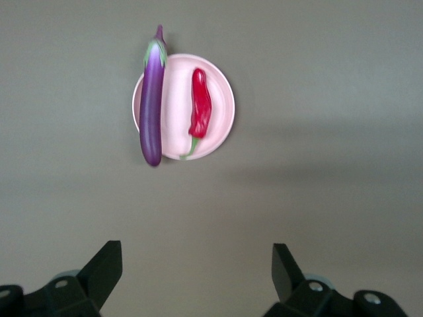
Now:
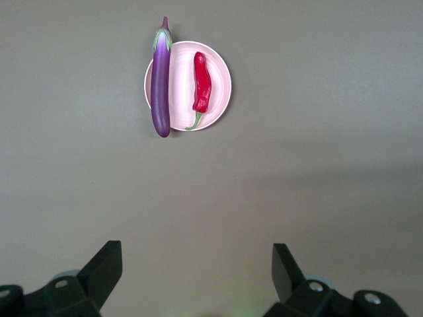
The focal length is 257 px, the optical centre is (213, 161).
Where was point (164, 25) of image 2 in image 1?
[158, 35]
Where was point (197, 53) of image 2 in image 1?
[196, 69]
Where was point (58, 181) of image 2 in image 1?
[28, 209]
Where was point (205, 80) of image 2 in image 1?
[204, 102]
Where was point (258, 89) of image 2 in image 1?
[264, 113]
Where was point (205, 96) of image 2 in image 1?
[204, 120]
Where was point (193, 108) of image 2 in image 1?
[190, 133]
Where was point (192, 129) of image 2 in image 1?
[186, 156]
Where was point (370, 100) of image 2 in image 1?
[389, 130]
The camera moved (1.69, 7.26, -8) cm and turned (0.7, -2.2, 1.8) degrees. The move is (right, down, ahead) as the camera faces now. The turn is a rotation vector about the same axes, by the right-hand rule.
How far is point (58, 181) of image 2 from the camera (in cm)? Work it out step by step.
Match in image 1: (28, 209)
Lens distortion: small
With the camera's turn undone = (28, 209) rotated by (-0.7, 2.2, -1.8) degrees = (44, 216)
Disparity in y = 216 - 181 = 35 px
Pixels from centre = 216 - 161 = 55 px
Depth = (focal length × move down - pixels from centre × move ahead) / disparity = (257 × 7.26 - 55 × (-8)) / 35 = (1865.82 - (-440)) / 35 = 2305.82 / 35 = 65.9 cm
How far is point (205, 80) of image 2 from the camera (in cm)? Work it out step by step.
Match in image 1: (204, 102)
Lens distortion: small
With the camera's turn undone = (204, 102) rotated by (-0.7, 2.2, -1.8) degrees = (212, 105)
Disparity in y = 105 - 80 = 25 px
Pixels from centre = 105 - 161 = -56 px
Depth = (focal length × move down - pixels from centre × move ahead) / disparity = (257 × 7.26 - (-56) × (-8)) / 25 = (1865.82 - 448) / 25 = 1417.82 / 25 = 56.7 cm
